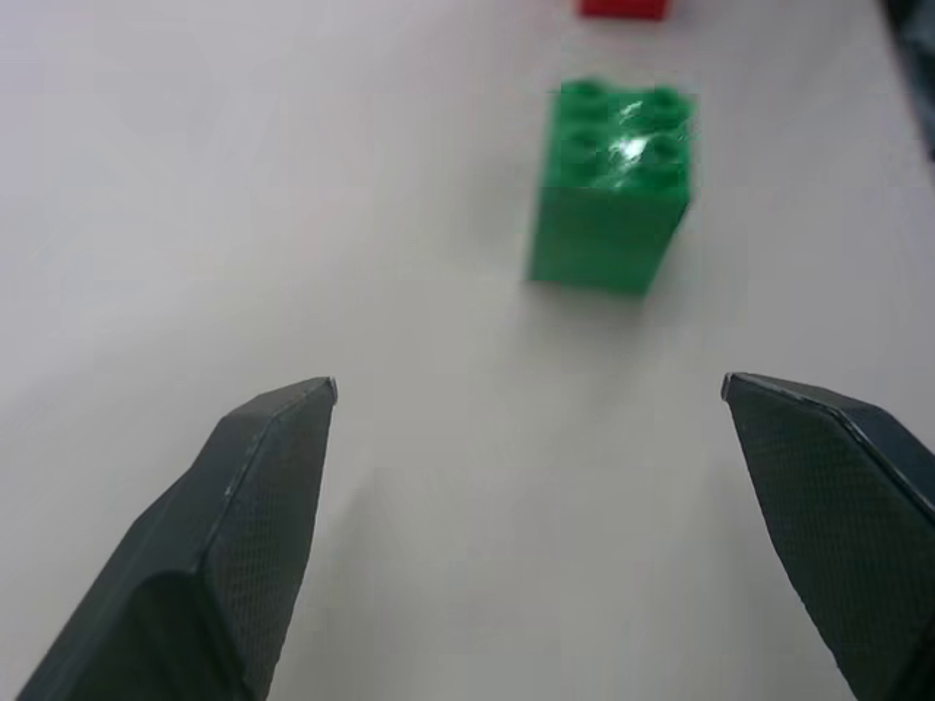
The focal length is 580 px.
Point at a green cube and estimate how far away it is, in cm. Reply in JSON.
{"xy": [609, 186], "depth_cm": 12.1}
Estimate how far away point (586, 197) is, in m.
0.124
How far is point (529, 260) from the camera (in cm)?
14.6
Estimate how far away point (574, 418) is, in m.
0.134
